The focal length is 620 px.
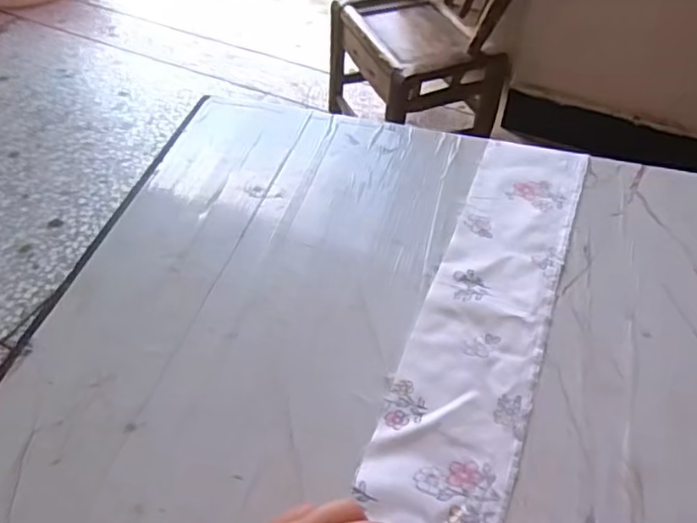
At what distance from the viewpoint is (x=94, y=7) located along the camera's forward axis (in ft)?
7.19

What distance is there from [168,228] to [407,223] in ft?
0.67

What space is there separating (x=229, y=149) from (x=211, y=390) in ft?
0.86

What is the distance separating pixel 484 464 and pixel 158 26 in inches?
82.42

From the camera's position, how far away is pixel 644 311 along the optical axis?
0.47 meters

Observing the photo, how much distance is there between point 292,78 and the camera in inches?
71.01

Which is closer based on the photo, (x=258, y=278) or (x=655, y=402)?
(x=655, y=402)

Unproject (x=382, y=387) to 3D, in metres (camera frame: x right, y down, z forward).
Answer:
(0.023, 0.087, 0.424)

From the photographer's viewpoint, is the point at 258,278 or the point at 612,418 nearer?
the point at 612,418

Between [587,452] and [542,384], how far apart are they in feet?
0.17

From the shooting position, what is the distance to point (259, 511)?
1.199ft

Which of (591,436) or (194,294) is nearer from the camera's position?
(591,436)

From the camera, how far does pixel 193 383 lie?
0.42m

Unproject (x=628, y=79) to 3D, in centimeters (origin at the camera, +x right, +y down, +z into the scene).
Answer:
(66.1, -42.6, 148.6)

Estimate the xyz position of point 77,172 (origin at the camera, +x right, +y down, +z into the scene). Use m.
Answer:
(-0.682, -0.223, 1.561)

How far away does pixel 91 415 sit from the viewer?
0.40 meters

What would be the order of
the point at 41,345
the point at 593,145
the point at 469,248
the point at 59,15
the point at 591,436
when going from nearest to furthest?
the point at 591,436 → the point at 41,345 → the point at 469,248 → the point at 593,145 → the point at 59,15

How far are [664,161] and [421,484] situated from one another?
1424 millimetres

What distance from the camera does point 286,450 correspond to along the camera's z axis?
0.39 meters

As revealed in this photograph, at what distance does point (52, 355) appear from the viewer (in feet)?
1.43

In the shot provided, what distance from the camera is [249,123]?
2.057 feet

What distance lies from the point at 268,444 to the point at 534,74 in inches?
54.92

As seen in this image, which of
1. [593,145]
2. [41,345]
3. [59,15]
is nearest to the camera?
[41,345]
